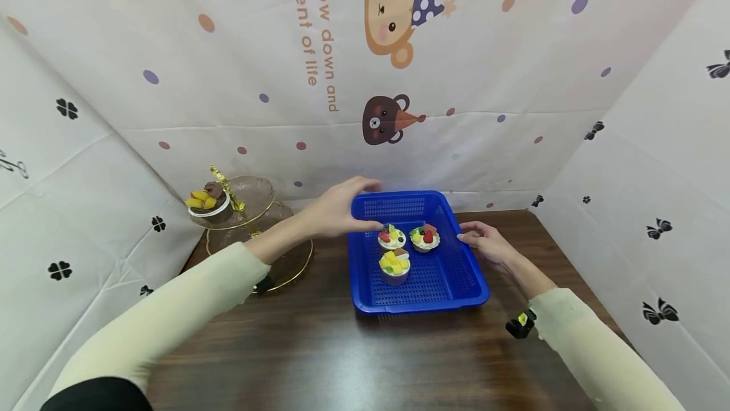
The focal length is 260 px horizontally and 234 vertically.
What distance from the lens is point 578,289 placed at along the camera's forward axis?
0.62m

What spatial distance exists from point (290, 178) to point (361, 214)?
224mm

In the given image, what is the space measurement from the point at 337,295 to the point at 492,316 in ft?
1.16

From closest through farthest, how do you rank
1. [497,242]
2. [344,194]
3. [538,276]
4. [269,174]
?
[344,194] → [538,276] → [497,242] → [269,174]

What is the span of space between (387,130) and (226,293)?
416mm

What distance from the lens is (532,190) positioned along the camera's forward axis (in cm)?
75.2

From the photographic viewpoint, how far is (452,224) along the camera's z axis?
0.65m

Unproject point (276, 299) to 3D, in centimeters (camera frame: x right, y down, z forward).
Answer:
(-20.3, 24.8, 61.4)

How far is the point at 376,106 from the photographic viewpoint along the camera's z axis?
48.3 cm

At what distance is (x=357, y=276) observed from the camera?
54.1 centimetres

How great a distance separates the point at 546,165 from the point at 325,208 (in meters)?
0.60

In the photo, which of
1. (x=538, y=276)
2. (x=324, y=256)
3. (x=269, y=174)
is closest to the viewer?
(x=538, y=276)

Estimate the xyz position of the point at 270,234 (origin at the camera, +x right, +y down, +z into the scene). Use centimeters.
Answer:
(-13.2, 4.8, 37.3)

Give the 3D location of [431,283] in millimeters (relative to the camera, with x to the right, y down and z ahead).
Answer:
(161, 212, 630)

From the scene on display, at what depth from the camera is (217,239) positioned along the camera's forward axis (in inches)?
23.21

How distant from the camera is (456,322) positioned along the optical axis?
1.889 ft

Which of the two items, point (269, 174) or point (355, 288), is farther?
point (269, 174)

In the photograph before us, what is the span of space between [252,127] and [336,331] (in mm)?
484

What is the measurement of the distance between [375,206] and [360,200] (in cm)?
4.8

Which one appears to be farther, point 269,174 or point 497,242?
point 269,174

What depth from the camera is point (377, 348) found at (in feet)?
1.73

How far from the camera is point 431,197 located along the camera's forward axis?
28.55 inches
